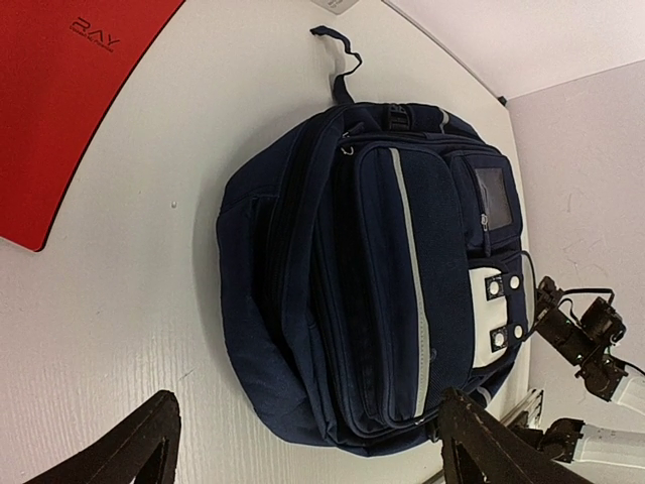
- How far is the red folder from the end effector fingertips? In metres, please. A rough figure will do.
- 0.26 m
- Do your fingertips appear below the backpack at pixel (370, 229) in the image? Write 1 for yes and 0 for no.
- 1
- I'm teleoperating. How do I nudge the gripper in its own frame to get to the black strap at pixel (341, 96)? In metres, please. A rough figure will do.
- Right: 0.03 m / up: 0.07 m / forward: 0.31 m
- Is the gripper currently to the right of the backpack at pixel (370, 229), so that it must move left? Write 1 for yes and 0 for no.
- 0
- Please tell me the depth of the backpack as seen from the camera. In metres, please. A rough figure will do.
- 0.23 m
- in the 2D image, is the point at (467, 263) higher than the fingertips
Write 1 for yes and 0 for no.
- 1
